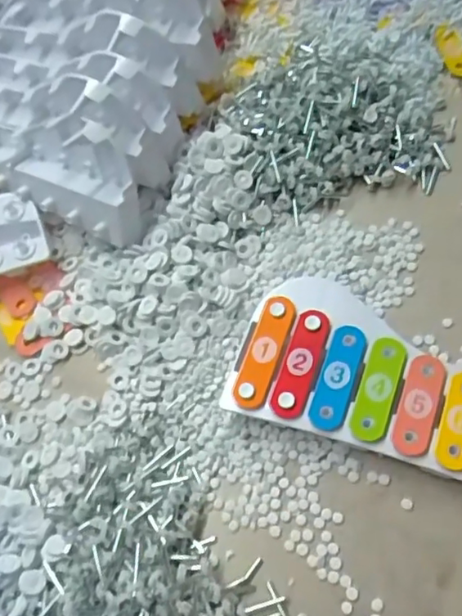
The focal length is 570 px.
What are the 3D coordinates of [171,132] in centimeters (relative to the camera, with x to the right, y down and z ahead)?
(-4.9, -14.4, 47.5)

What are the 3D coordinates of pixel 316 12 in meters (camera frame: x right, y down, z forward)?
(0.087, -0.299, 0.587)

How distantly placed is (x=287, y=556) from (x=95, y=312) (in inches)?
9.32

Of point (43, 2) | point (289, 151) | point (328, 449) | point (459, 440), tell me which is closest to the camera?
point (459, 440)

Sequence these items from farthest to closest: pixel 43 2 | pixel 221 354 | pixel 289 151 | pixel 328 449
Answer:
pixel 43 2
pixel 289 151
pixel 221 354
pixel 328 449

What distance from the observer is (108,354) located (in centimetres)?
46.3

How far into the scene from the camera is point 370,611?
0.359 m

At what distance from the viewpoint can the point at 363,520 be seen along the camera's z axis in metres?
0.382

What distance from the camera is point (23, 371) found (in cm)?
47.1

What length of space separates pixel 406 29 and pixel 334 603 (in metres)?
0.499

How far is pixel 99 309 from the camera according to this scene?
18.37 inches

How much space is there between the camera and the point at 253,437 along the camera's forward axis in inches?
16.46

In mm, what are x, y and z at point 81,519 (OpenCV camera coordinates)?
(-104, 148, 401)

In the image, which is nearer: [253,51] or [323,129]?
[323,129]

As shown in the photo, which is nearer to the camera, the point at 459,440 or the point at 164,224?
the point at 459,440

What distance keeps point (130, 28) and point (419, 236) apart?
0.908ft

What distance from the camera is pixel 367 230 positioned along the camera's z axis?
0.472 meters

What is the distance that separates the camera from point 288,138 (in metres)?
0.489

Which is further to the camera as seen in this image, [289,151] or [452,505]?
[289,151]

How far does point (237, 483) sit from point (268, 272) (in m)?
0.168

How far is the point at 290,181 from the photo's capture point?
48.8 centimetres

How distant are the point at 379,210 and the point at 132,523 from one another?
1.016 feet

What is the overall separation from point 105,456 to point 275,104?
0.319 metres
